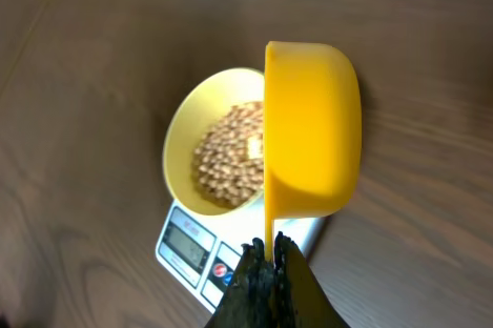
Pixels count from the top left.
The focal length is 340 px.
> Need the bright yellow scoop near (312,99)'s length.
0.054 metres
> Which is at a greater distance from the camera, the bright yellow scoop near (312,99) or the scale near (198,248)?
the scale
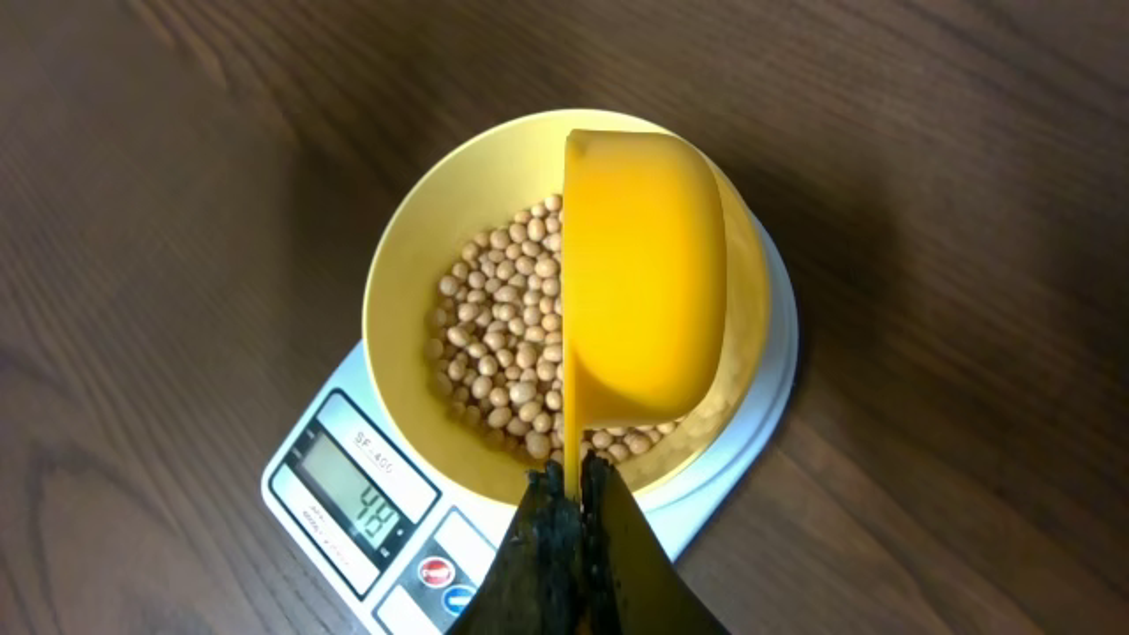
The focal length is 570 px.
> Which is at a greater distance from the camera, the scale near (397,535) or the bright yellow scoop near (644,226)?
the scale
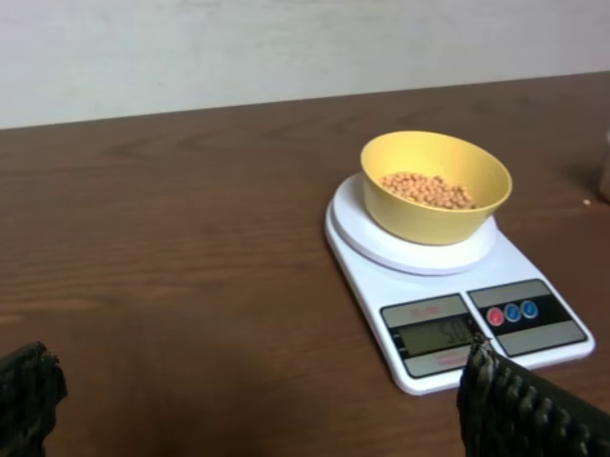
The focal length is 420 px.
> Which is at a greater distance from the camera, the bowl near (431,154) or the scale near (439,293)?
the bowl
